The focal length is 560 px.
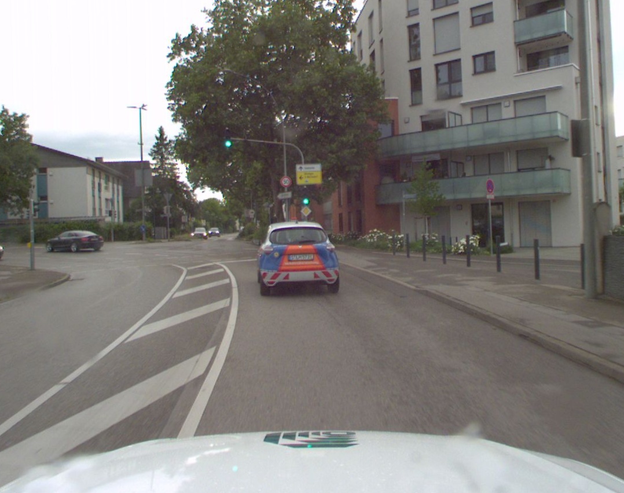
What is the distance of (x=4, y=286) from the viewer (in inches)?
657

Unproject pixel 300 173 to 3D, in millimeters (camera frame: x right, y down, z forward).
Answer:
(-594, -3661, 28116)

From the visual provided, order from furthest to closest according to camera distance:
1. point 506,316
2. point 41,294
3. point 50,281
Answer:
point 50,281 > point 41,294 > point 506,316

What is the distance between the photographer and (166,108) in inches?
1321

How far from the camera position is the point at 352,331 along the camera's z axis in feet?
25.7

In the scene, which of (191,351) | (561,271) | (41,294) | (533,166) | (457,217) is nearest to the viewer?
(191,351)

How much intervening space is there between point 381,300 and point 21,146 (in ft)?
172

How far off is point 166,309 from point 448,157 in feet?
89.3

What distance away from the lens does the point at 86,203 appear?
189ft

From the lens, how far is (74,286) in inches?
663

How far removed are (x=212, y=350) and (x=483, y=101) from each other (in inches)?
1180

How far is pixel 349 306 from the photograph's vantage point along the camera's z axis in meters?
9.99

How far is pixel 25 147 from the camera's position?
53575 mm

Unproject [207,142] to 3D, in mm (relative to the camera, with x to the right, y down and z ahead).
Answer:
(-5954, -5885, 31543)

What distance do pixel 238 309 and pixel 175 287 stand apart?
4.67 metres

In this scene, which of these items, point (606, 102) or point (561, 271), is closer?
point (561, 271)

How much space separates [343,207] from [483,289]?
33.7 meters

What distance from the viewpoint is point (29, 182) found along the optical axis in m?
53.9

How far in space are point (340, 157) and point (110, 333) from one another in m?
24.1

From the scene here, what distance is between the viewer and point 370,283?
540 inches

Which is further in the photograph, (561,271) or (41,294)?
(561,271)

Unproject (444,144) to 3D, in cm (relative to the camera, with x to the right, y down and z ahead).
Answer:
(767, -586, 3247)

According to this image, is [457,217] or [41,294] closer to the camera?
[41,294]
